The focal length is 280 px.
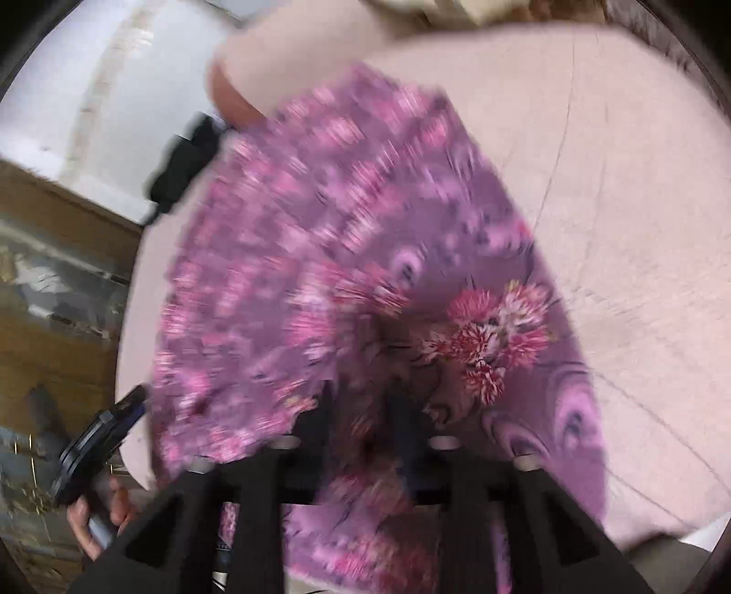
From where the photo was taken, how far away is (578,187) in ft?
0.347

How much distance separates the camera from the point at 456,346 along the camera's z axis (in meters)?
0.135

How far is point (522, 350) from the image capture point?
0.113 metres

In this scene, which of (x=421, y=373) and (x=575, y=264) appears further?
(x=421, y=373)

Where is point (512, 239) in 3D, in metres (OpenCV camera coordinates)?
(0.082, -0.039, 0.127)

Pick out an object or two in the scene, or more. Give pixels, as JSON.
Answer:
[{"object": "wooden cabinet", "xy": [46, 274]}]

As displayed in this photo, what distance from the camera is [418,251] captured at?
0.155 m

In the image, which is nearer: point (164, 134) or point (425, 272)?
point (425, 272)

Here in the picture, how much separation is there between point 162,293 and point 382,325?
0.419m

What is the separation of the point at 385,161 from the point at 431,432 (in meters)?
0.185

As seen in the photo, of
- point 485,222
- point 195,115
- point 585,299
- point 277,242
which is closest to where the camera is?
point 585,299

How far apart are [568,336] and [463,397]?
0.195 feet

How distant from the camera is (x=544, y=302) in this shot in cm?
11.1

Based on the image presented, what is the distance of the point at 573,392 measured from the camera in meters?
0.092

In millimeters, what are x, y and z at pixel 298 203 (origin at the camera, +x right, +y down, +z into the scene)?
(-52, -97, 230)

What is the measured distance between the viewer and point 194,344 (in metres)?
0.274

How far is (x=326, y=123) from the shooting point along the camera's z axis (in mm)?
260

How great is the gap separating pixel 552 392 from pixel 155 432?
0.429 metres
